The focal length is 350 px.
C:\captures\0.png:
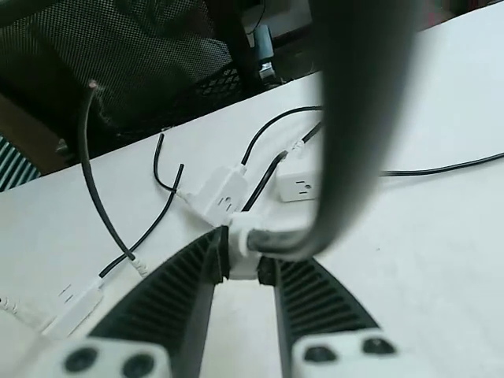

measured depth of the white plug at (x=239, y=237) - 4.9 inches.
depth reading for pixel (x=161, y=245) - 12.2 inches.
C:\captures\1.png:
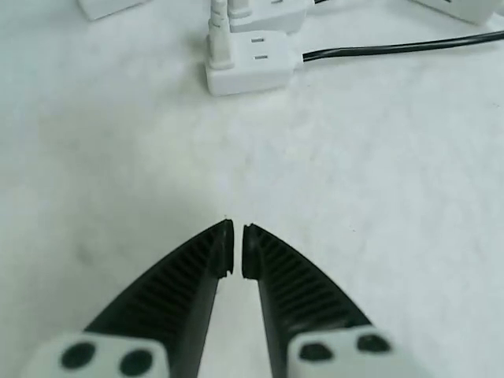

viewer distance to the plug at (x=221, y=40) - 7.4 inches.
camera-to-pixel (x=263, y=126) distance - 8.1 inches.
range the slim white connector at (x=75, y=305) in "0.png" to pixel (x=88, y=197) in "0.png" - 6.0 inches.
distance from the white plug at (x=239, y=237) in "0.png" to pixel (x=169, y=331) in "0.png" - 1.8 inches.
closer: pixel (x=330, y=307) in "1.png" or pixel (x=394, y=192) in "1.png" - Pixel (x=330, y=307) in "1.png".
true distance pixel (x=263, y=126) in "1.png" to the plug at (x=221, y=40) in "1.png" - 2.0 inches.
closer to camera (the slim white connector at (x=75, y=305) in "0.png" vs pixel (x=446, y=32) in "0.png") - The slim white connector at (x=75, y=305) in "0.png".
